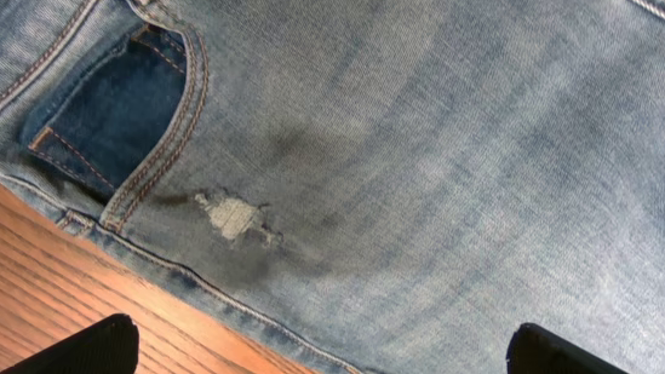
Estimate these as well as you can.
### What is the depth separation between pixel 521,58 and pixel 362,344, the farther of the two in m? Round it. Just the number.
0.03

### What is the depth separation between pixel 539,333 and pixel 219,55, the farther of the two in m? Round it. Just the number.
0.08

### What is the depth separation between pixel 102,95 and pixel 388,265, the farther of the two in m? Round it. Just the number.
0.03

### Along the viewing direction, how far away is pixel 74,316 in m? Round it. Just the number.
0.19

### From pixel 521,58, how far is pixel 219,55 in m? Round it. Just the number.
0.13

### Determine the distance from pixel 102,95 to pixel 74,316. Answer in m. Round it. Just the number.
0.11

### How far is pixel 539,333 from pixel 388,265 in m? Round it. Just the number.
0.11

